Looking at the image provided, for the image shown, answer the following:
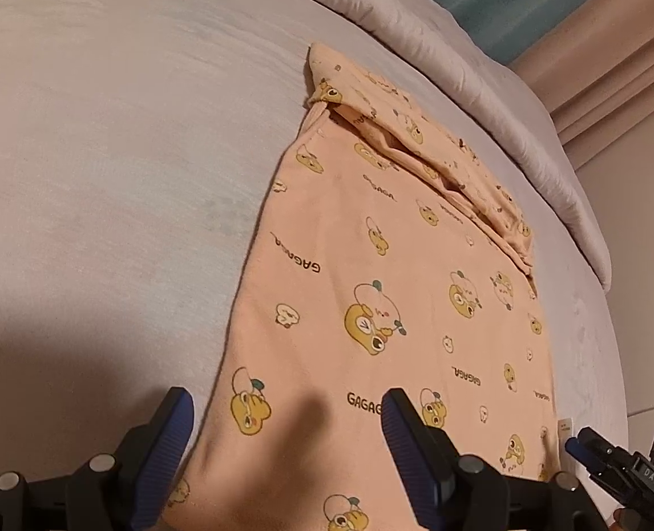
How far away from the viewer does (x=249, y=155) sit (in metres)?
0.208

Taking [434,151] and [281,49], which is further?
[434,151]

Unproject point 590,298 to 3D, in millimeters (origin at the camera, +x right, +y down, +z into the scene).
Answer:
(637, 53, 673)

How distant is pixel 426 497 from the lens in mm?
70

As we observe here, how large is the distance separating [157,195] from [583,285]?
84.3 centimetres

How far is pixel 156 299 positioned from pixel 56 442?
72mm

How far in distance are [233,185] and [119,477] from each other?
16.0 centimetres

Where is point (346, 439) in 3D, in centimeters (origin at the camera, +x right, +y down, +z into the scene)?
(1.0, 8.0, 15.0)

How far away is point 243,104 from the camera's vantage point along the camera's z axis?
231 mm

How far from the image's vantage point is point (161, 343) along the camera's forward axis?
0.127 meters

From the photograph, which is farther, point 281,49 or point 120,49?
point 281,49

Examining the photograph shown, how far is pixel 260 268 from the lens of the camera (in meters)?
0.168

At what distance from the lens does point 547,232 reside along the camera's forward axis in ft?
1.964

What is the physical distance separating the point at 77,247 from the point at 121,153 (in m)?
0.061

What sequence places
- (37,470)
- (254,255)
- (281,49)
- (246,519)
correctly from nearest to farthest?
(37,470) → (246,519) → (254,255) → (281,49)

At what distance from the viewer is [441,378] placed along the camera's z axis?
20.9cm

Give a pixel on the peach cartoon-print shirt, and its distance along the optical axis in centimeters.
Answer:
[376,320], 19.7 centimeters

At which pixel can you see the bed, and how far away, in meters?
(34,189), 0.118 meters

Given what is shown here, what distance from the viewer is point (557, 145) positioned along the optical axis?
1024 millimetres
